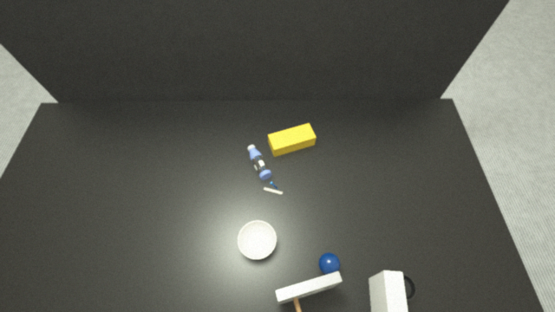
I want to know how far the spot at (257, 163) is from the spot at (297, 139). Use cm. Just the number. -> 18.1
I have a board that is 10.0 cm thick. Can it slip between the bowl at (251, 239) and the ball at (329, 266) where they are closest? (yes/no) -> yes
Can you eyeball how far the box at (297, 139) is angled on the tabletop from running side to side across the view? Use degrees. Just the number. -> 19
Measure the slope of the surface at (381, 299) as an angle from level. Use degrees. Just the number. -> 90
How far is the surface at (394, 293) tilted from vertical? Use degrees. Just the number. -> 90
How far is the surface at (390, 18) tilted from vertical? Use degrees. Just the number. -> 0
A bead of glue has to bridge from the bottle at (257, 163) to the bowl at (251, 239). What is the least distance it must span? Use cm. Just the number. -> 16.7
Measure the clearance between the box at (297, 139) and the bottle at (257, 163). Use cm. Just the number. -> 4.7
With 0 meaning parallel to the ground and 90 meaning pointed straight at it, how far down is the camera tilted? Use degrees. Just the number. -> 59
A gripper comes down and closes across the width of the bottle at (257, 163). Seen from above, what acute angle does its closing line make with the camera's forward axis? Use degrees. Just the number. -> 64
